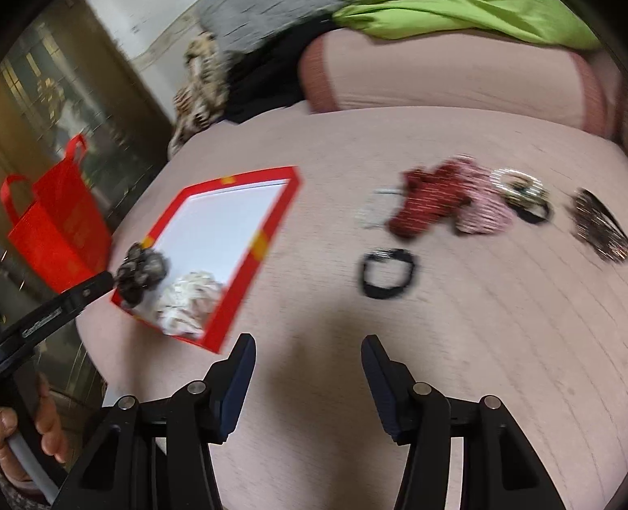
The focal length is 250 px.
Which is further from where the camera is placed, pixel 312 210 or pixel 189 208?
pixel 189 208

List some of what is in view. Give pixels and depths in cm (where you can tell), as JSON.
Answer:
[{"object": "black hair tie", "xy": [387, 273]}, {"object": "dark clip", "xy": [600, 226]}, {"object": "red scrunchie", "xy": [426, 202], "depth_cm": 19.3}, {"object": "pearl bracelet", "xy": [373, 210]}, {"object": "box", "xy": [271, 234], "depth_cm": 28.6}, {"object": "pink striped scrunchie", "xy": [483, 210], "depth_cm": 18.6}]

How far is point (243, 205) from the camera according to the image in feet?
1.17

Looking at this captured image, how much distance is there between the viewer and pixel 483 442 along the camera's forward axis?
0.04 metres

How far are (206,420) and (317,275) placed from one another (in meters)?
0.19

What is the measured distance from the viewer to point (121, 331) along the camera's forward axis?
293 mm

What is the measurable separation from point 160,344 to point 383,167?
1.202 feet

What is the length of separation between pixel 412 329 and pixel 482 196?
0.13 meters

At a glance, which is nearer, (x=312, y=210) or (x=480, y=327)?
(x=480, y=327)

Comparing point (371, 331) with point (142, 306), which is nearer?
point (371, 331)

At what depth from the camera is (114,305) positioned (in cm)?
34.3

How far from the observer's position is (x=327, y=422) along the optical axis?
152 mm

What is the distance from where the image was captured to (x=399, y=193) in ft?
0.91

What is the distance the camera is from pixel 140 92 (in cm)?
80.8

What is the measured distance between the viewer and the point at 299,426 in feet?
0.51

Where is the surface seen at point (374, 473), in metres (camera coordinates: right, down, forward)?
(0.043, 0.147, 0.117)

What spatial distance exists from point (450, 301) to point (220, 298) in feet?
0.70

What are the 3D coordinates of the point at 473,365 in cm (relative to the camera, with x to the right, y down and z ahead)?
(11.9, 7.8, 14.3)
